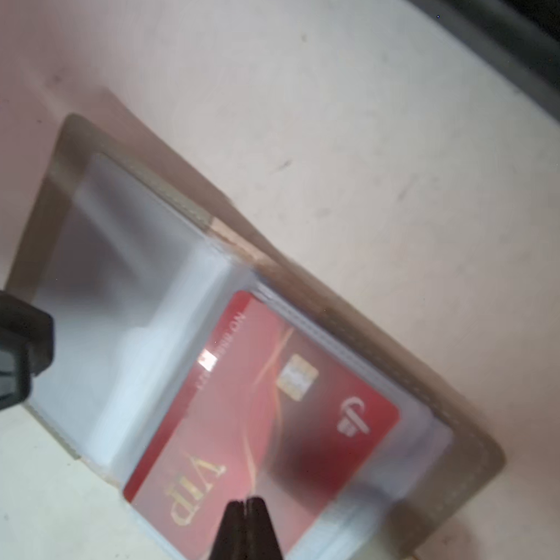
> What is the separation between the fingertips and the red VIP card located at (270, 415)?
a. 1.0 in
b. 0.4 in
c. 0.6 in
a
